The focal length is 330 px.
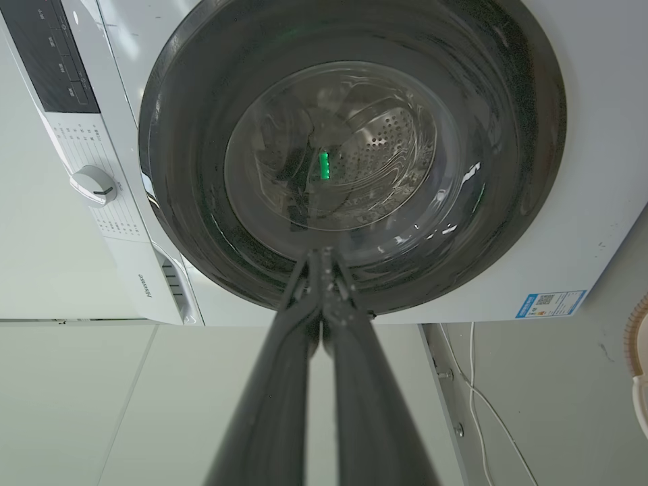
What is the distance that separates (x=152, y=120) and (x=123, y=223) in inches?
8.76

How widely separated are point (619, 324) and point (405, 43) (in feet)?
1.984

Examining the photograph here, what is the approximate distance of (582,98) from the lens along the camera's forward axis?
396 millimetres

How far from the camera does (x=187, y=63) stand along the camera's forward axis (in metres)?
0.300

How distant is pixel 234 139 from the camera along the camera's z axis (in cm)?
37.8

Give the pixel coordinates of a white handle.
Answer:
[636, 399]

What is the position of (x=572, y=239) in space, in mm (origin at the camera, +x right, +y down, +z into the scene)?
(395, -6, 530)

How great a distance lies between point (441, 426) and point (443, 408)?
4.28 inches

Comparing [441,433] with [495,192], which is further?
[441,433]

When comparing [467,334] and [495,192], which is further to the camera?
[467,334]

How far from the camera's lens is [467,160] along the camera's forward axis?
0.406 metres

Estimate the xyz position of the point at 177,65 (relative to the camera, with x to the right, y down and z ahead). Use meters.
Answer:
(-0.136, -0.165, 0.299)

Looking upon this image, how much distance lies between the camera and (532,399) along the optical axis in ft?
2.698

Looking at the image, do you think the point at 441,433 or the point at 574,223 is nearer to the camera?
the point at 574,223

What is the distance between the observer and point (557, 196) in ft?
1.563

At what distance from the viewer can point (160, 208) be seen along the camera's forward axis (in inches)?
16.08

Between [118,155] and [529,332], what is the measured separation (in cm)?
94.5

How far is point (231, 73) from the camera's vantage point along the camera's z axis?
31.7cm
